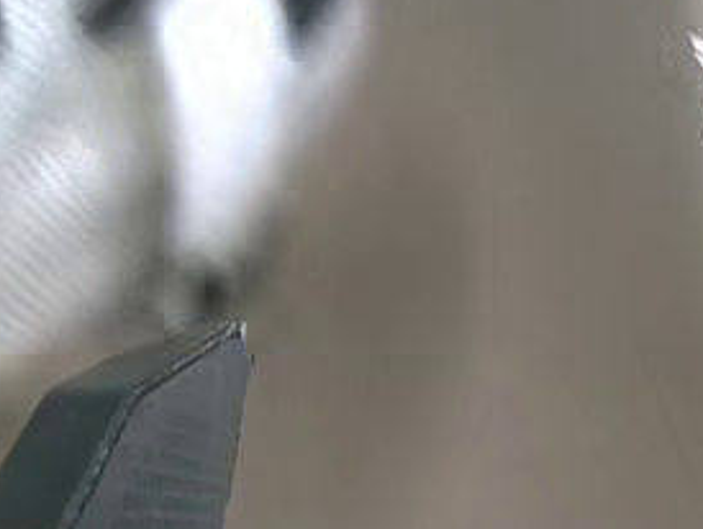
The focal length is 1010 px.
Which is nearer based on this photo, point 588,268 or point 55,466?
point 55,466

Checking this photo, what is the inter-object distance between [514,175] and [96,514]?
0.400ft

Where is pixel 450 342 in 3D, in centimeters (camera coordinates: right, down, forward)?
(1.5, 1.2, 15.2)

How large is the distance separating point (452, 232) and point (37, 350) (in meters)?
0.066

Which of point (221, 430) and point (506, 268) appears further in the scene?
point (506, 268)

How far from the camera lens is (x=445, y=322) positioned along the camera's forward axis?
0.507 ft

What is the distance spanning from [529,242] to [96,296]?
7.0cm

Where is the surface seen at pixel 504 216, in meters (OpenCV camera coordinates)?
(0.026, -0.008, 0.170)

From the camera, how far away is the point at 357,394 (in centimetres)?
14.4

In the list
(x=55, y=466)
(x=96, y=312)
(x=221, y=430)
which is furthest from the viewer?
(x=96, y=312)

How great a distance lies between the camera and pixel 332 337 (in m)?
0.148

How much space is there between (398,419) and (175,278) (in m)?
0.036

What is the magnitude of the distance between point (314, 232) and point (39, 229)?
45mm

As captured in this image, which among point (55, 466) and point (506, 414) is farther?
point (506, 414)

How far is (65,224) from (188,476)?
0.053 metres

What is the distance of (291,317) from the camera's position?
14.8cm

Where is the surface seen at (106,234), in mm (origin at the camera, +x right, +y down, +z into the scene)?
(-31, -4, 135)

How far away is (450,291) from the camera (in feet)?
0.520

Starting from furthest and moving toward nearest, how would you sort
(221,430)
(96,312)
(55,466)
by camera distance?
(96,312), (221,430), (55,466)

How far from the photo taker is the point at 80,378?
0.081 meters

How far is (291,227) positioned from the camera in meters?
0.158

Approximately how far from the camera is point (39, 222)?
0.414ft

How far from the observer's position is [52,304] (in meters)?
0.133
